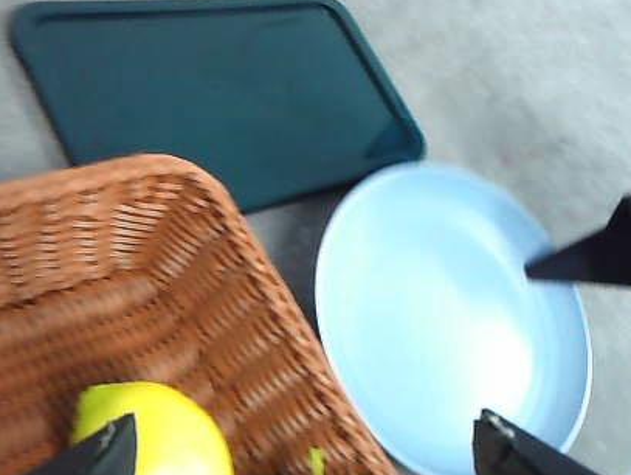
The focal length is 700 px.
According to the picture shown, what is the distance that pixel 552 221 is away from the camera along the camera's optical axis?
594 mm

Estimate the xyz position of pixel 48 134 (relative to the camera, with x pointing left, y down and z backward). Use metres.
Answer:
(0.152, -0.058, -0.407)

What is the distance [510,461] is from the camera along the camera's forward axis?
9.7cm

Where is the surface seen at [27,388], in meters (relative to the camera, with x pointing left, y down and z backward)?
(0.132, 0.069, -0.319)

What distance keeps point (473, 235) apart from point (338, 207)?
0.106 m

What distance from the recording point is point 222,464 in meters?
0.291

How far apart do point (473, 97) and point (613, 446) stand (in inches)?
12.22

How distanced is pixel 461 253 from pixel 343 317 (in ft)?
0.402

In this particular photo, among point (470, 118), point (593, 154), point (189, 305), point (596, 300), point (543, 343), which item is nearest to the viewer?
point (189, 305)

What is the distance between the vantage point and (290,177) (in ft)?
1.546

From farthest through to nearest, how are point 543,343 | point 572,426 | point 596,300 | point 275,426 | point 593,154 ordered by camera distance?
point 593,154, point 596,300, point 543,343, point 572,426, point 275,426

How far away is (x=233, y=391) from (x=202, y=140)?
0.566 feet

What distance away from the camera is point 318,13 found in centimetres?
57.7

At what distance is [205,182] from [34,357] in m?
0.118

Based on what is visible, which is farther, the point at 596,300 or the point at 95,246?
the point at 596,300

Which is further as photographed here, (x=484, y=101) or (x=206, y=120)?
(x=484, y=101)

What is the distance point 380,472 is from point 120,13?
0.336 m

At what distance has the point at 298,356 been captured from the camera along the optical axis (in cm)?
33.9

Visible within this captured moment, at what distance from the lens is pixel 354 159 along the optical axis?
0.511 meters

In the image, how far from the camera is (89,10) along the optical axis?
0.459m

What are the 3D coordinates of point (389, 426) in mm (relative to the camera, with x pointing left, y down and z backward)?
(-44, 110, -404)

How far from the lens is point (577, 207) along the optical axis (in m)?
0.620

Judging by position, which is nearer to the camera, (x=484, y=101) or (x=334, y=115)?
(x=334, y=115)
